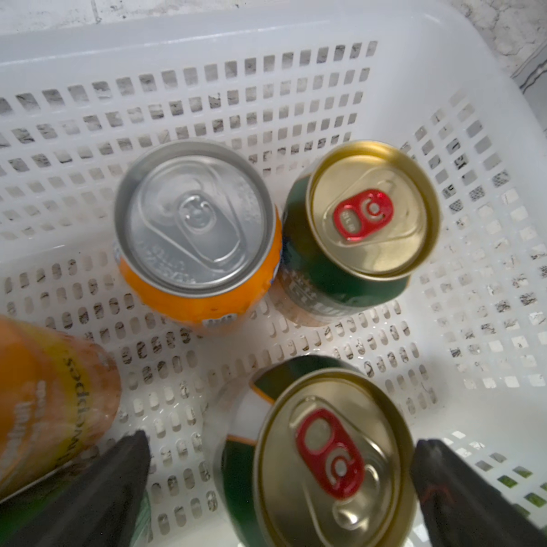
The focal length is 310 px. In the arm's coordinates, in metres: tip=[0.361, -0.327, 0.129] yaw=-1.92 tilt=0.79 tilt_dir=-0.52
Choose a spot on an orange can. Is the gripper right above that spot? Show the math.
Orange can: at (198, 227)
Going straight down, the gripper lands at: (279, 452)
Error right in the picture ≈ -0.028 m
Error up in the picture ≈ 0.065 m
Picture right, in the arm's axes = (cos(yaw), sin(yaw)) = (cos(-1.92), sin(-1.92)) = (-0.342, -0.940)
Picture up, in the arm's axes = (-sin(yaw), cos(yaw)) = (0.940, -0.342)
Move = error right × picture right + error up × picture up = -0.028 × (-0.342, -0.940) + 0.065 × (0.940, -0.342) = (0.071, 0.004) m
Goal = tip + move = (0.361, -0.327) + (0.071, 0.004) = (0.432, -0.323) m
Distance to move = √(0.071² + 0.004²) = 0.071 m
Lined up (within 0.02 m)? 0.071 ≥ 0.02, so no
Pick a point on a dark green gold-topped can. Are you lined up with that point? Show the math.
Dark green gold-topped can: at (330, 469)
Going straight down, the gripper lands at: (279, 452)
Error right in the picture ≈ 0.015 m
Error up in the picture ≈ -0.004 m
Picture right, in the arm's axes = (cos(yaw), sin(yaw)) = (cos(-1.92), sin(-1.92)) = (-0.342, -0.940)
Picture up, in the arm's axes = (-sin(yaw), cos(yaw)) = (0.940, -0.342)
Move = error right × picture right + error up × picture up = 0.015 × (-0.342, -0.940) + (-0.004) × (0.940, -0.342) = (-0.009, -0.013) m
Goal = tip + move = (0.361, -0.327) + (-0.009, -0.013) = (0.352, -0.340) m
Distance to move = √((-0.009)² + (-0.013)²) = 0.016 m
Lined up (within 0.02 m)? 0.016 < 0.02, so yes
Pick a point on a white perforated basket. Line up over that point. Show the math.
White perforated basket: at (168, 42)
Going straight down, the gripper lands at: (279, 452)
Error right in the picture ≈ -0.049 m
Error up in the picture ≈ 0.158 m
Picture right, in the arm's axes = (cos(yaw), sin(yaw)) = (cos(-1.92), sin(-1.92)) = (-0.342, -0.940)
Picture up, in the arm's axes = (-sin(yaw), cos(yaw)) = (0.940, -0.342)
Move = error right × picture right + error up × picture up = -0.049 × (-0.342, -0.940) + 0.158 × (0.940, -0.342) = (0.165, -0.008) m
Goal = tip + move = (0.361, -0.327) + (0.165, -0.008) = (0.526, -0.335) m
Distance to move = √(0.165² + (-0.008)²) = 0.165 m
Lined up before the move (within 0.02 m)? 0.165 ≥ 0.02, so no
